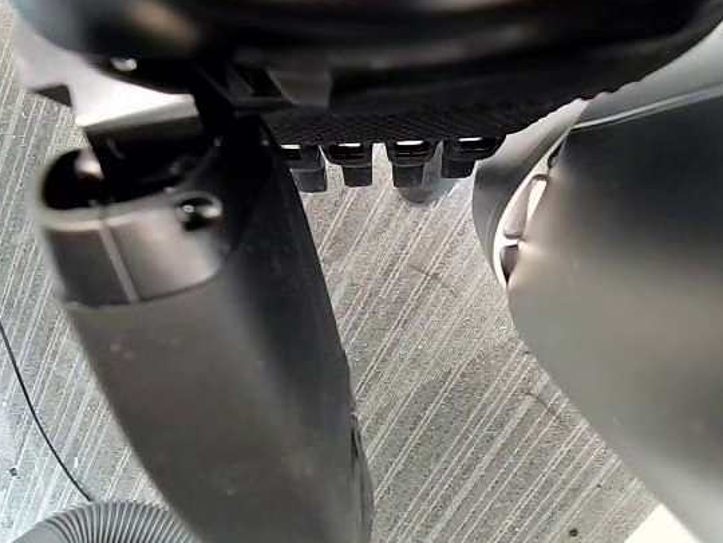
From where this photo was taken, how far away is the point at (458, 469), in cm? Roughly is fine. 64
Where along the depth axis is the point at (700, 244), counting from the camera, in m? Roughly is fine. 0.07
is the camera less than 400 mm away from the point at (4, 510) no
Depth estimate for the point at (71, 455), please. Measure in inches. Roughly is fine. 29
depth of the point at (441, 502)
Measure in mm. 655
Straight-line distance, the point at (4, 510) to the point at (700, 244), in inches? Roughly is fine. 44
